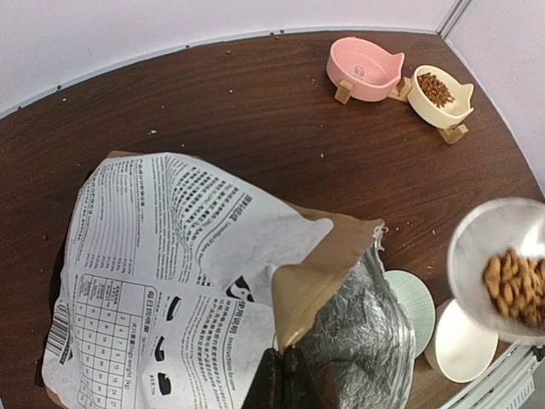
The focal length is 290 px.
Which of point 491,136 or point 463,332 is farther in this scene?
point 491,136

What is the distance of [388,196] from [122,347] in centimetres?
37.8

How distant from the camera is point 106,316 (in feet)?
0.600

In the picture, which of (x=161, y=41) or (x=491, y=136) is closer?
(x=161, y=41)

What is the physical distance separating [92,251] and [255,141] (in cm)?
26.9

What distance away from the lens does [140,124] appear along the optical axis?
0.388 m

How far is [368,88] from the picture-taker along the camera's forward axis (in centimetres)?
40.7

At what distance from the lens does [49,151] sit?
13.91 inches

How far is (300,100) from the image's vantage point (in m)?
0.439

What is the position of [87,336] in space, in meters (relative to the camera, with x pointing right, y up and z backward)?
(-0.151, -0.097, -0.176)

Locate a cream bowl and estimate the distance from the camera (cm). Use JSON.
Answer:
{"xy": [436, 112], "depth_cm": 42.0}

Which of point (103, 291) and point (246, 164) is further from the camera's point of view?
point (246, 164)

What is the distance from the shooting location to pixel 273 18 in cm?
49.1

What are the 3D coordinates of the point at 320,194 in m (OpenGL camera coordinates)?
(0.056, 0.025, -0.387)

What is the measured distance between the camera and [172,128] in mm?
392

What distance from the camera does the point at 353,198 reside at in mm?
391

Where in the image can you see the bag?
(171, 256)

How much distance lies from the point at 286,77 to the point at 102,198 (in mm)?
366

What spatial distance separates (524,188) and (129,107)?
30.86 inches
